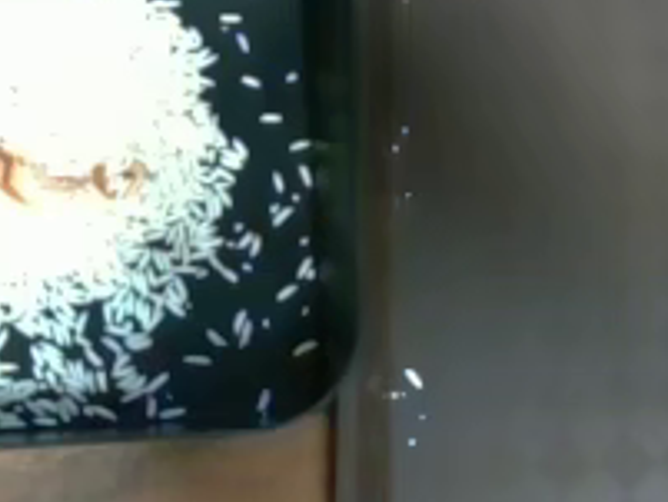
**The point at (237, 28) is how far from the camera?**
The camera is 32.2 centimetres from the point at (237, 28).

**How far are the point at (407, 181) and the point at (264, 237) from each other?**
Roughly 4.3 centimetres.

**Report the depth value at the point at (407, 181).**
It's about 31.1 centimetres away.

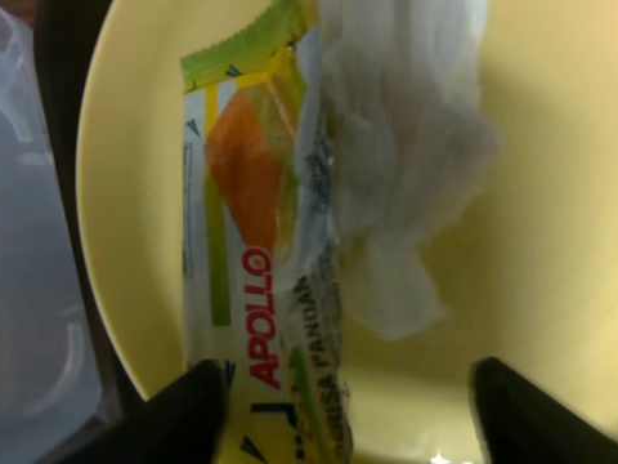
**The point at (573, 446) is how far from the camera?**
The camera is 5.8 centimetres from the point at (573, 446).

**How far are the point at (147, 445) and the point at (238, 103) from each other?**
Roughly 7.3 centimetres.

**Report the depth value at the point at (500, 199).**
It's about 10.8 centimetres away.

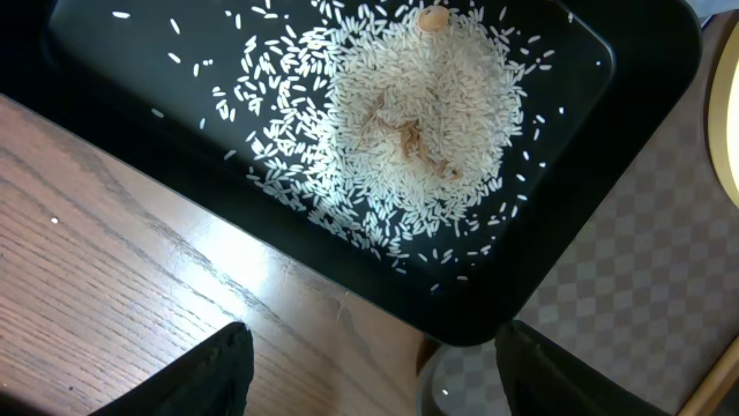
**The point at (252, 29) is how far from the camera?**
The camera is 18.0 centimetres from the point at (252, 29).

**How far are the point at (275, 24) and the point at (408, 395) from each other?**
Roughly 23.0 centimetres.

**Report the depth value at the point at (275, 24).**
It's about 18.0 centimetres away.

